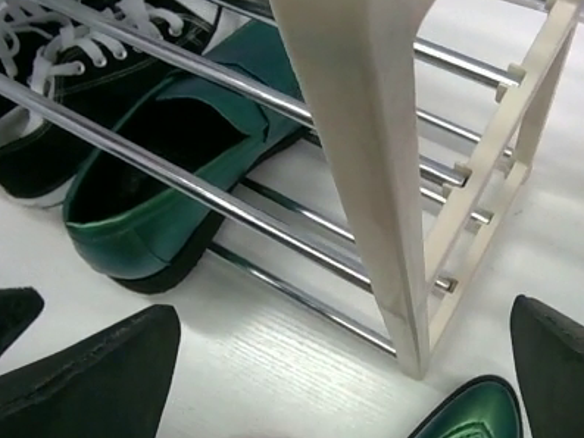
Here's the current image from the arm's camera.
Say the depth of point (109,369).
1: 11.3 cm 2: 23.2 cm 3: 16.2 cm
1
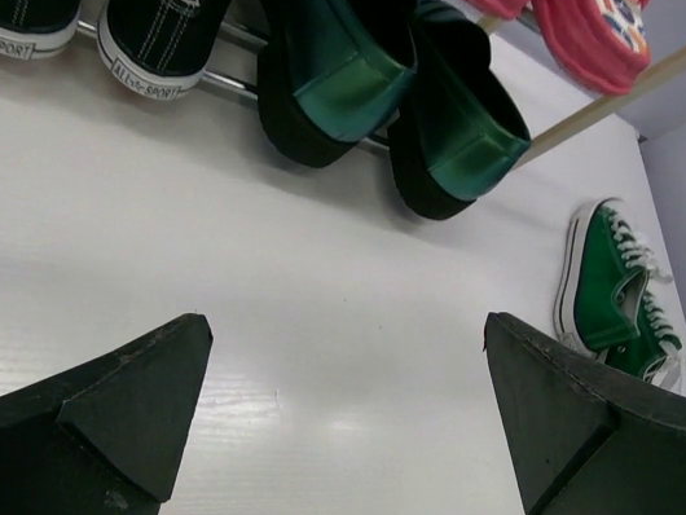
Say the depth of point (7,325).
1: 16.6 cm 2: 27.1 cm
2
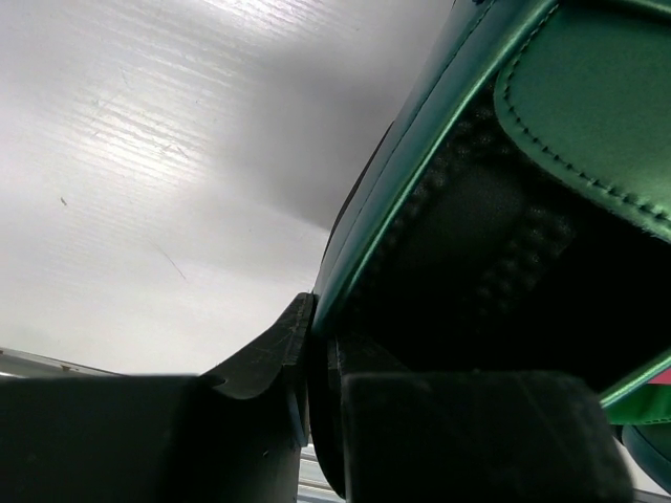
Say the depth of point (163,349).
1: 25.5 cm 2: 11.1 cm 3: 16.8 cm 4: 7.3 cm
1
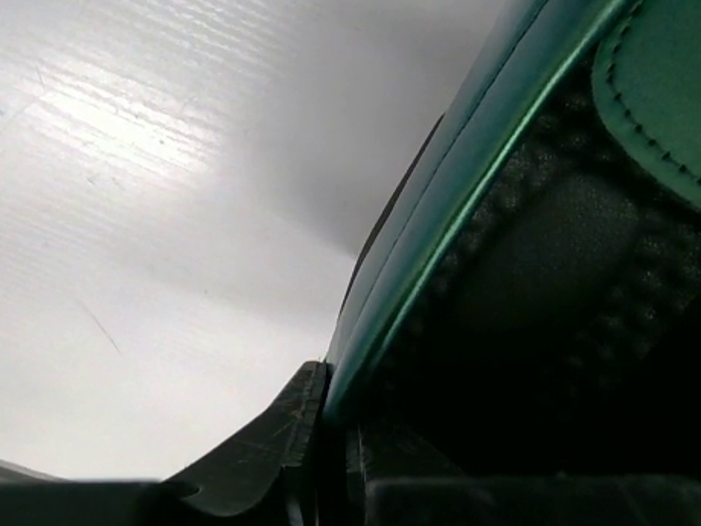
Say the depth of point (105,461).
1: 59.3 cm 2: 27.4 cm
2
